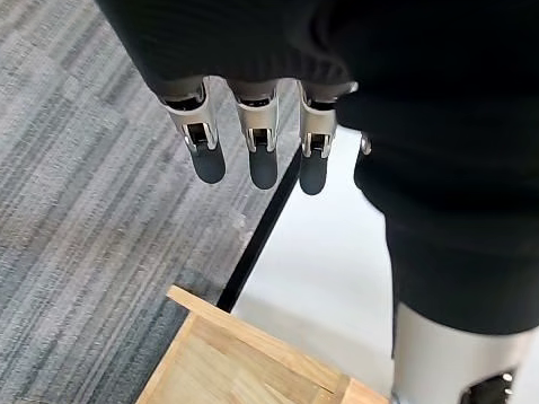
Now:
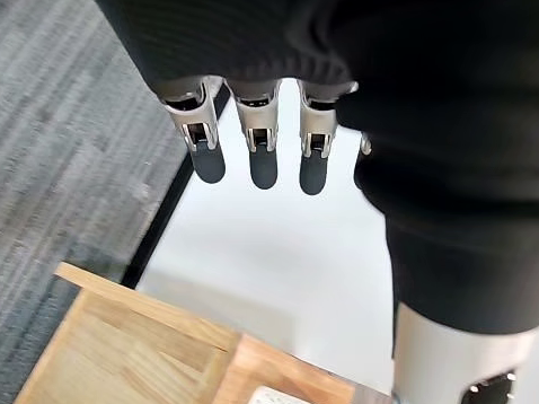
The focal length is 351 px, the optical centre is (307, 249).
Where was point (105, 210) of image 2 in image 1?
[209, 238]
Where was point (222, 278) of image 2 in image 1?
[314, 308]
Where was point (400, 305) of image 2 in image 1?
on the gripper
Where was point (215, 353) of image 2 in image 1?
[320, 393]
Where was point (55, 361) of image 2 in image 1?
[166, 379]
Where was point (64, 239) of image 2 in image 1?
[175, 265]
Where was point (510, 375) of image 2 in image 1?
on the gripper
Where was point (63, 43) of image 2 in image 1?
hidden
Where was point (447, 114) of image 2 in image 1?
on the gripper
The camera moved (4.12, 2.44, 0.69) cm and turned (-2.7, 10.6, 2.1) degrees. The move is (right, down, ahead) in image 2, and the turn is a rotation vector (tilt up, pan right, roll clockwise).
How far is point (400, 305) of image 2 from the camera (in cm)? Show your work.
Match in image 1: it moves with the camera, so can't triangulate
Depth by eye ~ 7.7 cm
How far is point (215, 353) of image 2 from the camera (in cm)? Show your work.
Match in image 1: (320, 393)
Lens distortion: small
With the camera's turn undone = (320, 393) rotated by (2.7, -10.6, -2.1) degrees = (260, 376)
Shift in x = 260 - 215 = 45 px
Pixels from centre = 260 - 307 = -47 px
Depth = (focal length * move right - pixels from centre * move ahead) / shift = (351 * 4.12 - (-47) * 0.69) / 45 = (1446.12 - (-32.43)) / 45 = 1478.55 / 45 = 32.9 cm
